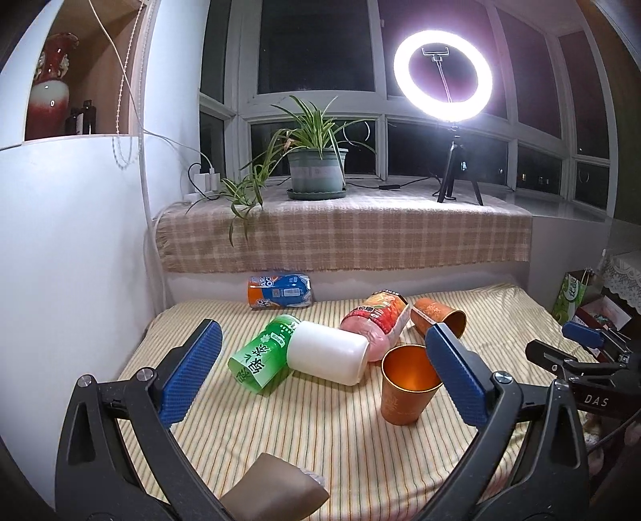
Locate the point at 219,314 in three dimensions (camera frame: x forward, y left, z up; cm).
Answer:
(46.1, 20.7, -12.4)

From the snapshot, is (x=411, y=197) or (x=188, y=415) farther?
(x=411, y=197)

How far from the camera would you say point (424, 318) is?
363 millimetres

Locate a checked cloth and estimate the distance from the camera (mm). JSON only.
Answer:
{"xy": [345, 237], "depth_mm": 482}

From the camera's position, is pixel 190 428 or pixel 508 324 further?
pixel 508 324

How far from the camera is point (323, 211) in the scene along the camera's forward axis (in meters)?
0.465

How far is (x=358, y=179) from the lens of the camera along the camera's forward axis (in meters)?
1.180

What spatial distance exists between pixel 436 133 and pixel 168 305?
4.537ft

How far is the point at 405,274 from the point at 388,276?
0.039 m

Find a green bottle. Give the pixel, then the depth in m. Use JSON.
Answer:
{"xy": [263, 357], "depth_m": 0.286}

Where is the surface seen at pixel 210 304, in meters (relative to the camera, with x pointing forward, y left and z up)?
(0.498, 0.246, -0.112)

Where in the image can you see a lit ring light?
(443, 76)

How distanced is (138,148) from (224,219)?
0.271 m

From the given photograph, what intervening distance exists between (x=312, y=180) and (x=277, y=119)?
0.745 metres

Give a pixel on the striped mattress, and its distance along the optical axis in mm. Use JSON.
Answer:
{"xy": [305, 437], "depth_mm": 224}

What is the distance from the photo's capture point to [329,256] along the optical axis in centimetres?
49.6

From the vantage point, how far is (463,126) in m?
1.052

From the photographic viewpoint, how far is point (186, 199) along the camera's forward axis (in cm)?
60.3

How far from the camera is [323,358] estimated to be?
286mm

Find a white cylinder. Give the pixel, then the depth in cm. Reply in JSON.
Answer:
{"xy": [327, 353], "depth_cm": 28.7}

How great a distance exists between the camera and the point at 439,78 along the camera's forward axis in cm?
45.2

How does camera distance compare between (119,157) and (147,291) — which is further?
(147,291)

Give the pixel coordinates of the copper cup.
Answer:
(407,389)
